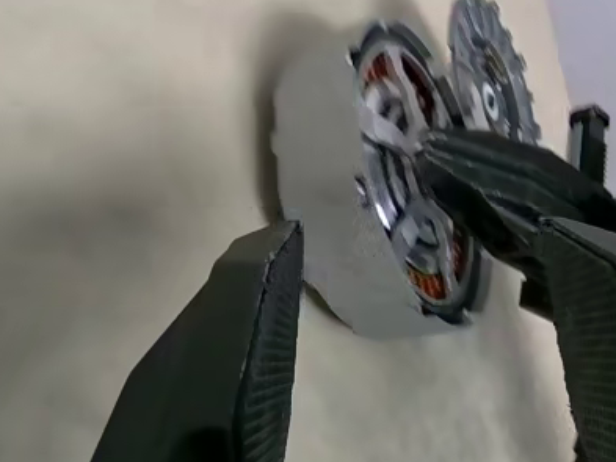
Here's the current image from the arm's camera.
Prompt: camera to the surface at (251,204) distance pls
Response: 14.2 centimeters.

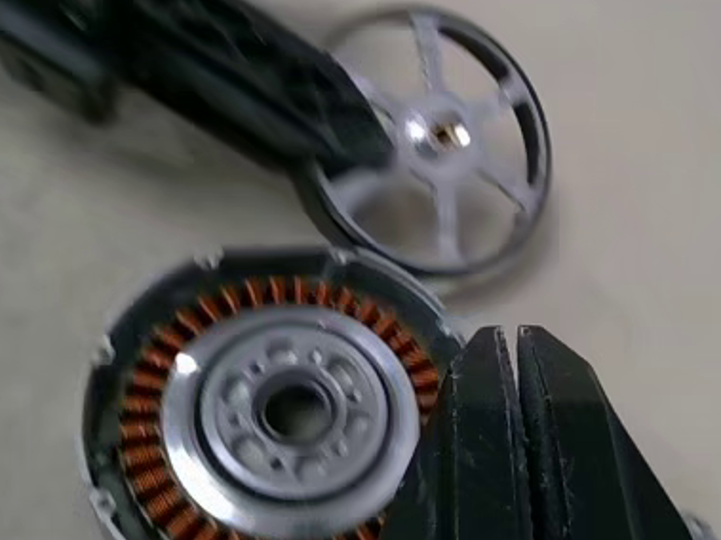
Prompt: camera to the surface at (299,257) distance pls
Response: 19.2 centimeters.

